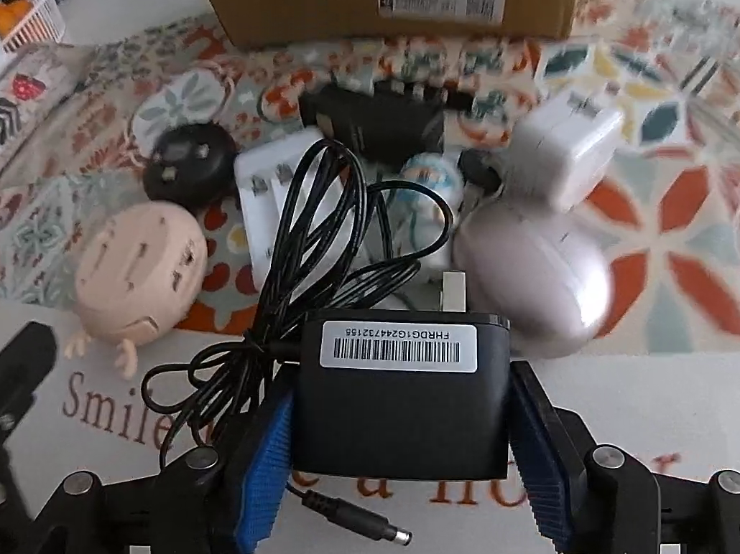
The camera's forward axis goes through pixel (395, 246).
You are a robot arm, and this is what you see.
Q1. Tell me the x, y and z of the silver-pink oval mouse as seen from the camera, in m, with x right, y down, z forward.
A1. [0.043, 0.002, 0.142]

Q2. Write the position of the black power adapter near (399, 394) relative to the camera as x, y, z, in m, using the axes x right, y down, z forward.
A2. [-0.001, 0.031, 0.099]

